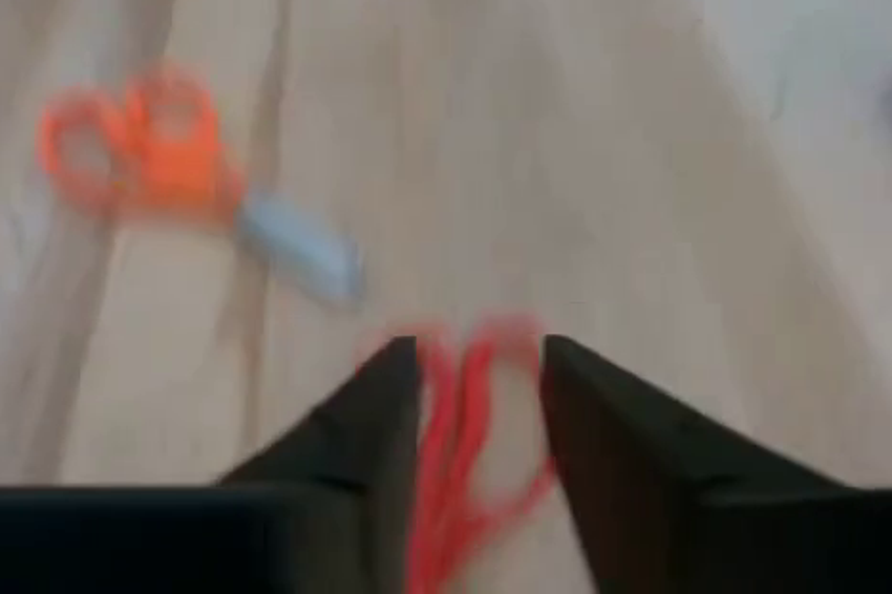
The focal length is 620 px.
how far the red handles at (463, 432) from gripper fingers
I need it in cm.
6.8 cm
